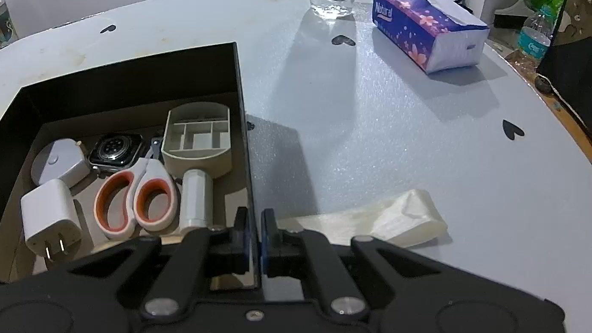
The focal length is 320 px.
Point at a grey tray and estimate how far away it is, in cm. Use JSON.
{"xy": [200, 140], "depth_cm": 22.2}
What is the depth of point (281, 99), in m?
0.278
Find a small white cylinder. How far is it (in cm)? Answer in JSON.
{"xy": [195, 197], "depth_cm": 18.7}
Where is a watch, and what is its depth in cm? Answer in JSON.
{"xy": [117, 150], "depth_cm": 23.3}
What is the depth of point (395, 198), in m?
0.194
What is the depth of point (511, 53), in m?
1.120
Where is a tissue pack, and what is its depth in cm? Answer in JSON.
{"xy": [428, 33], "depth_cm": 26.1}
